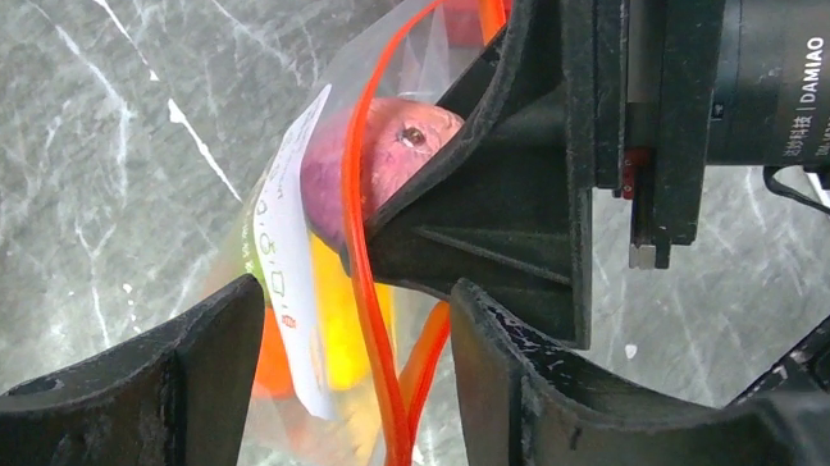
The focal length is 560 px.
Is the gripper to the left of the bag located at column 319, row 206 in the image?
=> no
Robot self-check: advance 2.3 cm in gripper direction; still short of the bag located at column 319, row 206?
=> yes
